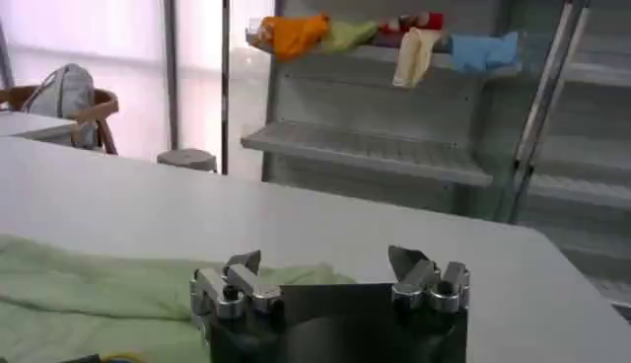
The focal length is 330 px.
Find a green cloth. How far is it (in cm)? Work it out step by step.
Location: (347, 35)
Opposite edges: (324, 36), (371, 36)
Size in pixels = 371 - 324 = 47 px
Physical size ~ 14.8 cm
Depth = focal length * physical size / size in pixels = 330 * 14.8 / 47 = 103.9 cm
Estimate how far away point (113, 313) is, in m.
0.309
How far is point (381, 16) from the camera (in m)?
1.325
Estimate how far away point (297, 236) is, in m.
0.483
